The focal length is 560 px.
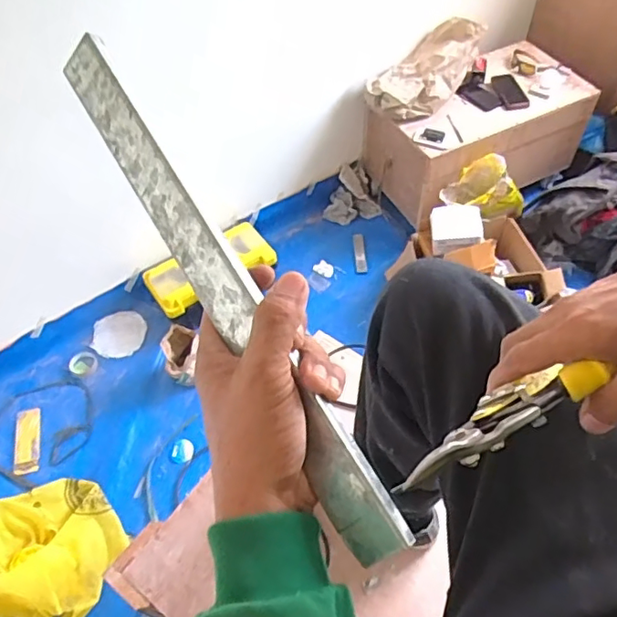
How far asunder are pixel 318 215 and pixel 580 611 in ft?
5.906

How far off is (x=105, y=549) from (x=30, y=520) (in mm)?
208

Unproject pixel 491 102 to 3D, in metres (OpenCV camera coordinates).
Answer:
(0.601, -0.676, 1.852)

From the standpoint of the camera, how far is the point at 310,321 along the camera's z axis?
5.990 feet

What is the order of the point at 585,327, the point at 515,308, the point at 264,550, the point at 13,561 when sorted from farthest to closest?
the point at 13,561
the point at 515,308
the point at 585,327
the point at 264,550

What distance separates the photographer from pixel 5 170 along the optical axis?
5.124ft

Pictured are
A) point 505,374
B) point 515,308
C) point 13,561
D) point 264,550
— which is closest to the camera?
point 264,550

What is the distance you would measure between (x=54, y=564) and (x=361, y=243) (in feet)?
4.608

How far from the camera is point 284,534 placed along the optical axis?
1.003 feet

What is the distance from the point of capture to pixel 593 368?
0.373 meters

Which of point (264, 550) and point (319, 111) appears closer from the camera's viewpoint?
point (264, 550)

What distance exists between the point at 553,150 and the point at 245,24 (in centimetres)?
113.2

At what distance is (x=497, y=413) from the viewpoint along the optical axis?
36.1cm

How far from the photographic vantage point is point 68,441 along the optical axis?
5.304ft

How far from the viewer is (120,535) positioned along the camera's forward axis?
4.832 ft

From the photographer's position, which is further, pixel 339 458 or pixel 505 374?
pixel 505 374

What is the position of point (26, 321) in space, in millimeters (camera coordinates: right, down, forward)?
(-844, 40, 1689)

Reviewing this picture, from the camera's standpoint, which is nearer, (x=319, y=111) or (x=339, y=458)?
(x=339, y=458)

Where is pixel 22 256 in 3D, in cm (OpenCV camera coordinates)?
(-83.3, -15.3, 164.0)

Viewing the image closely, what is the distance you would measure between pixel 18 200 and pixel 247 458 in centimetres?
157.1

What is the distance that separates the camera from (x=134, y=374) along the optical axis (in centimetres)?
177.0

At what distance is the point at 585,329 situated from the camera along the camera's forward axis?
0.367 metres

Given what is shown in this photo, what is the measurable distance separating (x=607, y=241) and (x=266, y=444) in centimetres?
187.4
